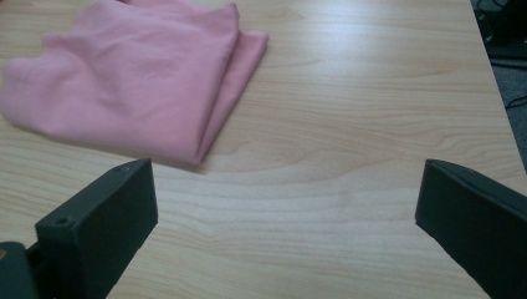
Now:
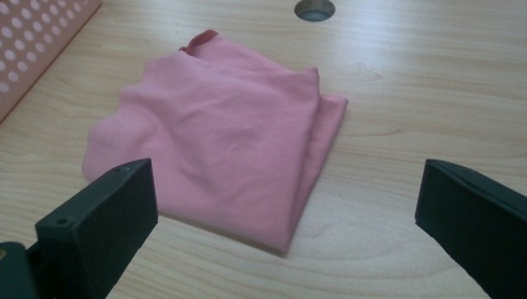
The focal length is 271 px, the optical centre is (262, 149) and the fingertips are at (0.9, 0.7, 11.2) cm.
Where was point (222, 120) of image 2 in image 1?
[140, 52]
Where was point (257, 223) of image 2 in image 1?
[168, 137]
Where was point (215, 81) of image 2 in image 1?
[136, 19]
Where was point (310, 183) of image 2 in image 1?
[226, 106]
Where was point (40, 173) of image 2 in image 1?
out of view
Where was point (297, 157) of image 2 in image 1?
[211, 79]
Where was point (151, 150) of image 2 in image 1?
[72, 87]
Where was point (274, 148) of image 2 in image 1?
[189, 74]
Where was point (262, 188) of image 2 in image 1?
[175, 107]
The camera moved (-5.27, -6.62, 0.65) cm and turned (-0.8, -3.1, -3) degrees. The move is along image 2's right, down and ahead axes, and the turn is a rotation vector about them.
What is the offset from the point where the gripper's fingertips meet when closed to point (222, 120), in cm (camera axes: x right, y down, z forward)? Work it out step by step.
Same point in image 1: (140, 52)
Lens distortion: small
Corrected for the turn = (140, 52) rotated by (0.8, 3.1, 3) degrees = (162, 44)
Disparity in y = 44 − 120 = -76 px
Pixels from centre = 44 − 149 = -105 px
Depth = (focal length × move down − pixels from centre × move ahead) ÷ disparity = (271 × (-6.62) − (-105) × 0.65) ÷ (-76) = (-1794.02 − (-68.25)) ÷ (-76) = -1725.77 ÷ (-76) = 22.7 cm
Right of the camera = (x − centre x) × depth ÷ focal length = (222 − 262) × 22.7 ÷ 271 = -3.4 cm
Down from the camera = (y − centre y) × depth ÷ focal length = (120 − 149) × 22.7 ÷ 271 = -2.4 cm
From the fingertips = (right, down, depth) − fingertips = (-3.4, -2.4, 22.7) − (0.9, 0.7, 11.2) = (-4.3, -3.1, 11.5) cm
Between the fingers? no
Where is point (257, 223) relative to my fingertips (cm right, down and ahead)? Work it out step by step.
Same point in image 1: (168, 137)
Lens distortion: small
Corrected for the turn = (168, 137) rotated by (0.8, 3.1, 3) degrees = (185, 129)
Disparity in y = 129 − 223 = -94 px
Pixels from centre = 129 − 149 = -20 px
Depth = (focal length × move down − pixels from centre × move ahead) ÷ disparity = (271 × (-6.62) − (-20) × 0.65) ÷ (-94) = (-1794.02 − (-13)) ÷ (-94) = -1781.02 ÷ (-94) = 18.9 cm
Right of the camera = (x − centre x) × depth ÷ focal length = (257 − 262) × 18.9 ÷ 271 = -0.3 cm
Down from the camera = (y − centre y) × depth ÷ focal length = (223 − 149) × 18.9 ÷ 271 = 5.2 cm
From the fingertips = (right, down, depth) − fingertips = (-0.3, 5.2, 18.9) − (0.9, 0.7, 11.2) = (-1.2, 4.5, 7.7) cm
Between the fingers? no
